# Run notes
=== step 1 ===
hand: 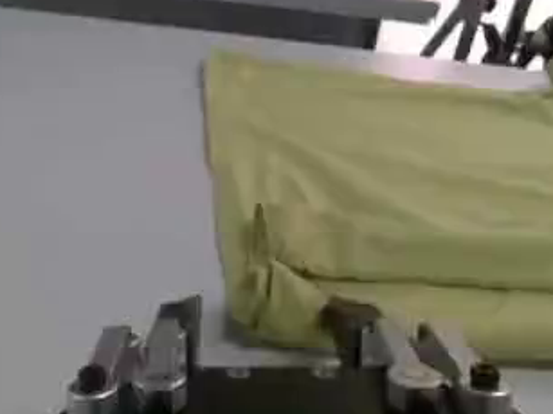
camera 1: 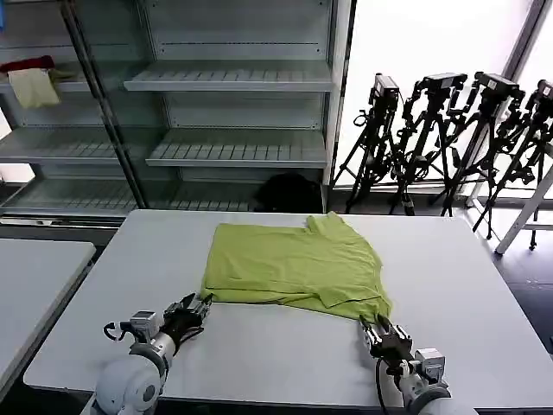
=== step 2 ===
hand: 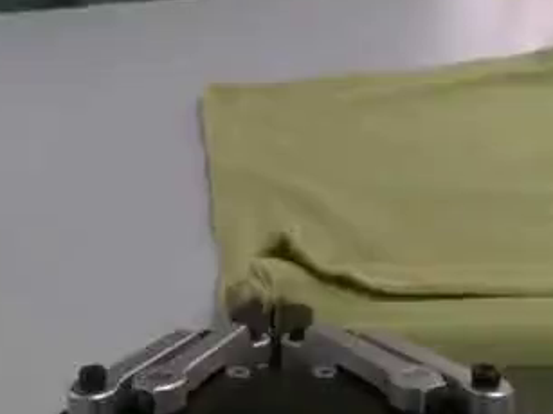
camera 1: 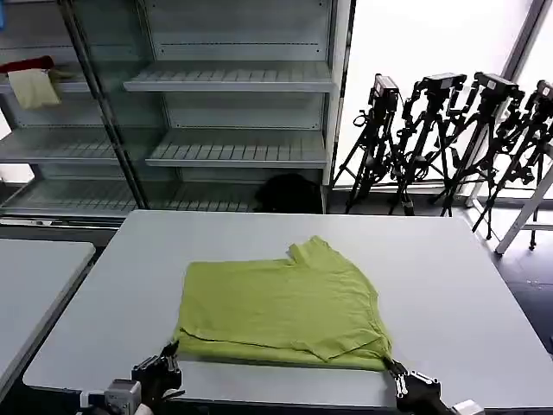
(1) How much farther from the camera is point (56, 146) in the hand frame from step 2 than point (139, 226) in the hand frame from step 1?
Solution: 0.137 metres.
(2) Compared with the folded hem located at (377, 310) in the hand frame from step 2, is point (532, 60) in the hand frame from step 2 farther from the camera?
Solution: Yep.
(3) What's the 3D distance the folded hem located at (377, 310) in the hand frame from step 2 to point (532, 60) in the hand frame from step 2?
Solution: 0.291 metres.
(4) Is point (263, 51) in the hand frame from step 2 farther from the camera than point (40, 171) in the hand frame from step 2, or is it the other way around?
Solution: Point (263, 51) in the hand frame from step 2.
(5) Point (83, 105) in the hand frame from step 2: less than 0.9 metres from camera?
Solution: Yep.
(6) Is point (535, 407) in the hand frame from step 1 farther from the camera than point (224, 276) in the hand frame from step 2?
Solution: Nope.
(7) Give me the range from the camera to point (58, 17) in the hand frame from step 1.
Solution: 0.482 metres.
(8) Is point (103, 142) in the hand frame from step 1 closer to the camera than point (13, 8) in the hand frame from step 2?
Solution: Yep.
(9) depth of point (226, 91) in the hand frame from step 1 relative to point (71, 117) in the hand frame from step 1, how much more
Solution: 0.067 metres.
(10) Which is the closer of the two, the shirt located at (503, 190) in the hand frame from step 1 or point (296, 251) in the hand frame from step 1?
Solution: Point (296, 251) in the hand frame from step 1.
